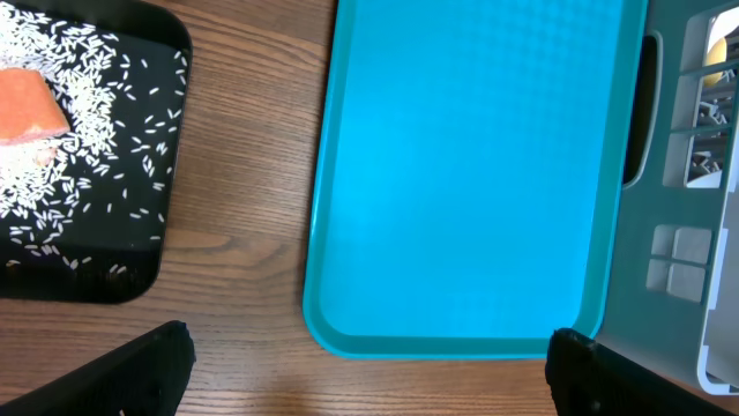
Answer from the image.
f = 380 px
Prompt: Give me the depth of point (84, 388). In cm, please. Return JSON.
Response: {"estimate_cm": 6.1}

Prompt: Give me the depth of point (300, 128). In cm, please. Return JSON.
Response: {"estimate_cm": 29.5}

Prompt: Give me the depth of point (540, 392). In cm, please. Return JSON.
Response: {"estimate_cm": 38.0}

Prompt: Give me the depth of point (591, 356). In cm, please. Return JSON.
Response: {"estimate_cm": 7.8}

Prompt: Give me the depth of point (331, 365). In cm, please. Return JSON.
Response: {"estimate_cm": 31.4}

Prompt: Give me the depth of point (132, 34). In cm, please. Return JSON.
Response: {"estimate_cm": 25.4}

